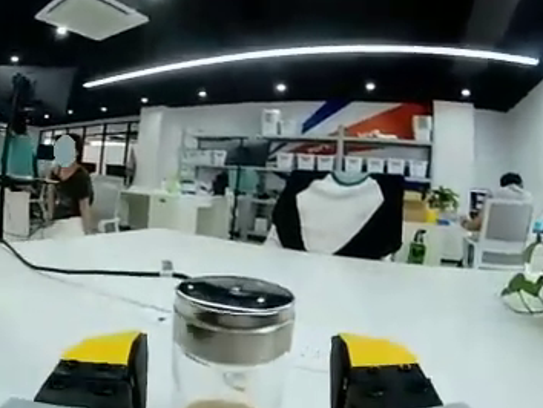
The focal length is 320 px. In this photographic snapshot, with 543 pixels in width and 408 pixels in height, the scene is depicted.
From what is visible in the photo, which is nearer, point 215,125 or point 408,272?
point 408,272

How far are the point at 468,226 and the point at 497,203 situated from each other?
0.471 meters

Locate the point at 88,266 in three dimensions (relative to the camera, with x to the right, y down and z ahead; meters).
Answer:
(-0.330, 0.117, 0.514)

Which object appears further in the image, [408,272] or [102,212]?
[102,212]

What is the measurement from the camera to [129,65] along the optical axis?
4265 millimetres

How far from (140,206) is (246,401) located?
3.458 m

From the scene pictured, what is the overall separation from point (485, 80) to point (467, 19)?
172.8 centimetres

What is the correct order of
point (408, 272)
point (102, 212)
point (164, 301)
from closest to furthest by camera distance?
point (164, 301), point (408, 272), point (102, 212)

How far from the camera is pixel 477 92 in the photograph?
417.2 centimetres

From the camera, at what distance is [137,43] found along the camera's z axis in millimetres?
3720

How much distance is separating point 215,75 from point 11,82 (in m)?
3.908

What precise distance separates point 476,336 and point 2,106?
2212 millimetres

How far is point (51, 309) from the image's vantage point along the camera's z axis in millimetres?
311

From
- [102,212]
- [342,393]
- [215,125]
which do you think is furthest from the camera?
[215,125]

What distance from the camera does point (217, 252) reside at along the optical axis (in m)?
0.797

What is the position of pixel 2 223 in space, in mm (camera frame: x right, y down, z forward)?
(-1498, 127, 1352)

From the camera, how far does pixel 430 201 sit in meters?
2.676

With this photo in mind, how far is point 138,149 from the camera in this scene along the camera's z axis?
17.703ft

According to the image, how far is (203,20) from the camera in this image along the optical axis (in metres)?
3.302

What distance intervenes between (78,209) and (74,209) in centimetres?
3.4

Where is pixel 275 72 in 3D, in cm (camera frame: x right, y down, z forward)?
(8.8, -205.4, 479.9)

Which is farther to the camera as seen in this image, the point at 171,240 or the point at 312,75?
the point at 312,75

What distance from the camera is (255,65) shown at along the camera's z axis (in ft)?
15.051
